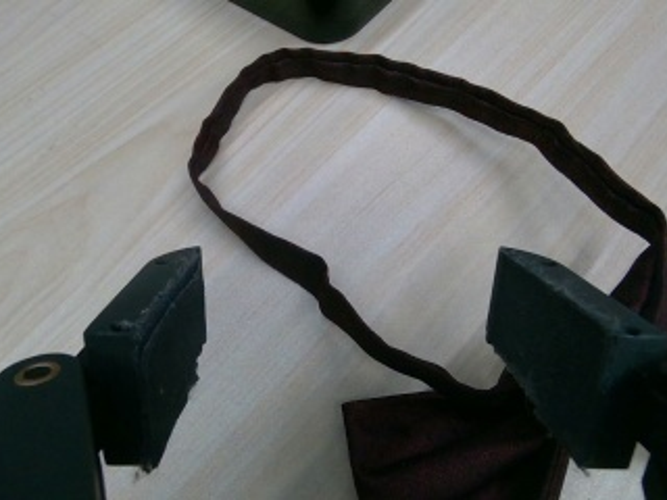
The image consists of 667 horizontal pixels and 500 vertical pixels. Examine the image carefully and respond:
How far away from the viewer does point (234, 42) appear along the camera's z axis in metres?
0.20

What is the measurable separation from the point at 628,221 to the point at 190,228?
0.15 m

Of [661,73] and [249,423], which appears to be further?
[661,73]

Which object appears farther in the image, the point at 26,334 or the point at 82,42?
the point at 82,42

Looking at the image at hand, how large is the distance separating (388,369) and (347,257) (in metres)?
0.04

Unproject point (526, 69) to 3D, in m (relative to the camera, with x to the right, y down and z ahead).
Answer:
(0.078, -0.074, 0.189)

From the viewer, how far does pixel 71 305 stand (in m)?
0.15

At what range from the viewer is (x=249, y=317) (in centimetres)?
15.0

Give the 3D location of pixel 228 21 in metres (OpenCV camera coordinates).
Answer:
(-0.050, -0.108, 0.210)

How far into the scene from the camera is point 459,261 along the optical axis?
15.5 centimetres

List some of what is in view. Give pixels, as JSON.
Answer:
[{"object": "dark bow tie", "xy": [449, 438]}]

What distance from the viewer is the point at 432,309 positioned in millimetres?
148

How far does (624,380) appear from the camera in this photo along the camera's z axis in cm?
7.1

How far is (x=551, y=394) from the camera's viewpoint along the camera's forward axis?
3.31 inches

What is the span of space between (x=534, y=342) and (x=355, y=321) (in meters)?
0.06

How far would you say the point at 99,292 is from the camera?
0.511ft

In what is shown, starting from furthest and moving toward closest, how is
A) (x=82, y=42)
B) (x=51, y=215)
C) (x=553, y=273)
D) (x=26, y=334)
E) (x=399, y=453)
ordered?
1. (x=82, y=42)
2. (x=51, y=215)
3. (x=26, y=334)
4. (x=399, y=453)
5. (x=553, y=273)

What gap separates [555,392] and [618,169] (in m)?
0.12
